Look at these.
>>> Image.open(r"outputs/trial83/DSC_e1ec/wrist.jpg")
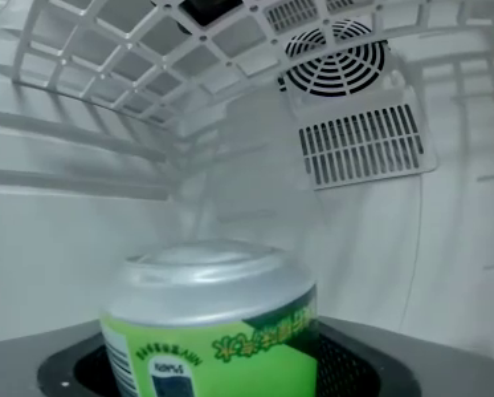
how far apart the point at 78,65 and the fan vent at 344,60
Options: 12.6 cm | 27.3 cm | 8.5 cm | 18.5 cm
18.5 cm
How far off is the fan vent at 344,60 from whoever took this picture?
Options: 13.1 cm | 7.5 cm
13.1 cm
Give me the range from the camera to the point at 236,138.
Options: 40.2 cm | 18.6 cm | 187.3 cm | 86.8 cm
18.6 cm
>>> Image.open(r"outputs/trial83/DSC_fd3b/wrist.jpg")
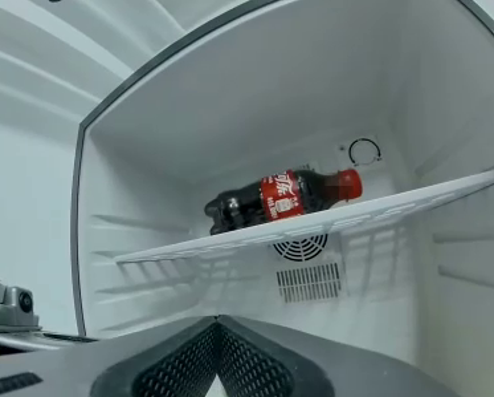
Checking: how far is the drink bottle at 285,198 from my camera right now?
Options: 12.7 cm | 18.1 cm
18.1 cm
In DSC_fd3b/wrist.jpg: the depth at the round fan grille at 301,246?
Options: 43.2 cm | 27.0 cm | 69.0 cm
27.0 cm
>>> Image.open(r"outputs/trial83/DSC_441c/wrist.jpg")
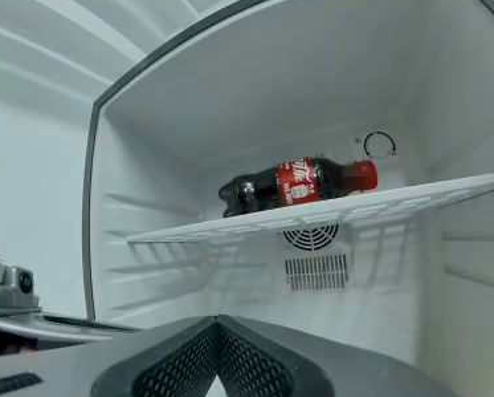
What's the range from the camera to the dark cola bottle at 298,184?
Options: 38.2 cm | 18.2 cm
18.2 cm
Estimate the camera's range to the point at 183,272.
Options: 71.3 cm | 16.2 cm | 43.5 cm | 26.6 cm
26.6 cm
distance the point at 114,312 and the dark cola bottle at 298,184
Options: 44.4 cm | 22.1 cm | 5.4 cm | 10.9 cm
22.1 cm
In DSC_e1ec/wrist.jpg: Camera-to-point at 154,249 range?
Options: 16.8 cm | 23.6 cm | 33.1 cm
16.8 cm
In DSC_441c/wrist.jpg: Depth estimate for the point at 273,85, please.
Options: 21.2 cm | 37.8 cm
21.2 cm
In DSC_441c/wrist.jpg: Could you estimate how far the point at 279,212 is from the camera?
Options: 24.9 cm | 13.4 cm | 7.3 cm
13.4 cm
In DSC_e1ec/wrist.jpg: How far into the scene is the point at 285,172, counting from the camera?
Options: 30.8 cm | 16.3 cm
16.3 cm
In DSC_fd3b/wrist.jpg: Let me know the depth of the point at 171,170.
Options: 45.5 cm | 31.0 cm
31.0 cm
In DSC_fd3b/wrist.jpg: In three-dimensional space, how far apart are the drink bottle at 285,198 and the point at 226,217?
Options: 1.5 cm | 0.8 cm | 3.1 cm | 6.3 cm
6.3 cm
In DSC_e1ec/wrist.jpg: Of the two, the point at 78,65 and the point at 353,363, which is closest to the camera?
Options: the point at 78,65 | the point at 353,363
the point at 353,363
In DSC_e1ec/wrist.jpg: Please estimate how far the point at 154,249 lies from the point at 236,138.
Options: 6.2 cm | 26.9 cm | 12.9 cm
12.9 cm
